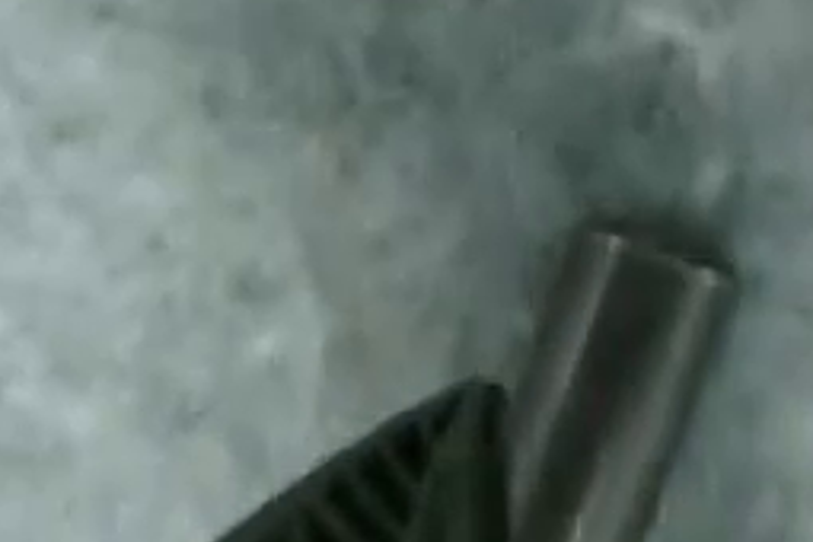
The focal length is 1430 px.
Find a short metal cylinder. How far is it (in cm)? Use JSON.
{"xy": [623, 400], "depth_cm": 14.2}
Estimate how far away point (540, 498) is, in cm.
14.4
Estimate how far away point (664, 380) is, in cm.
14.3
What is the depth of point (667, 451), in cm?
14.5
